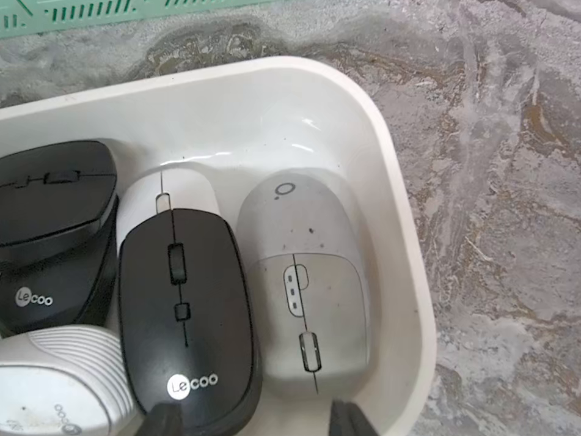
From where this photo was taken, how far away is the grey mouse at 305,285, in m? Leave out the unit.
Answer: 0.196
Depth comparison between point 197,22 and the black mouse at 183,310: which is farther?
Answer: point 197,22
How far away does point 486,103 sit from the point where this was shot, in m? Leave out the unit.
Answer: 0.256
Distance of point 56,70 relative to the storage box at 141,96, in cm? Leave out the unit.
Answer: 12.2
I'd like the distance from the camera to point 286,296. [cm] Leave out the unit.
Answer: 19.5
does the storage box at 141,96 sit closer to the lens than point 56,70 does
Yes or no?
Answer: Yes
